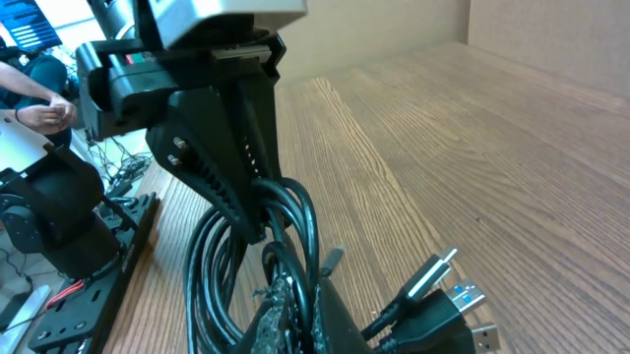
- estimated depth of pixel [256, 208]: 15.6 centimetres
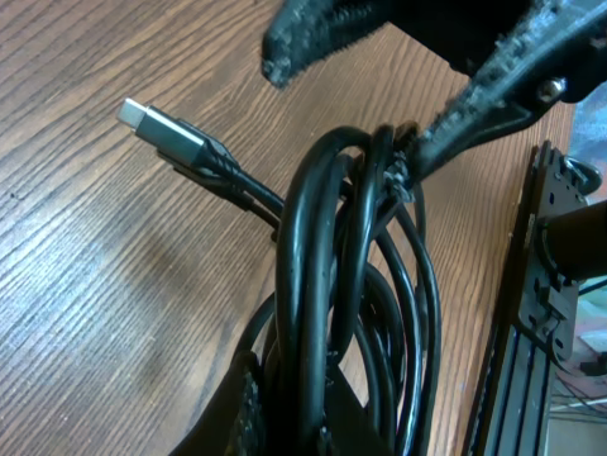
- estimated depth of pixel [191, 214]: 26.2 centimetres
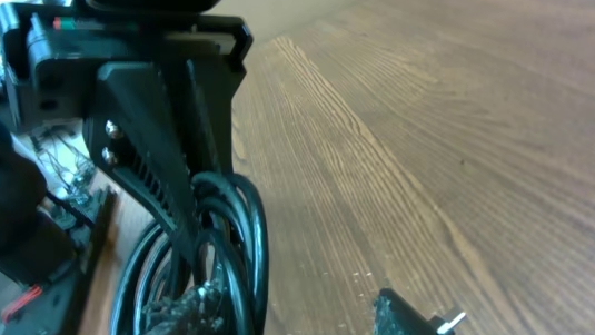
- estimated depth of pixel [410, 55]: 57.7 centimetres
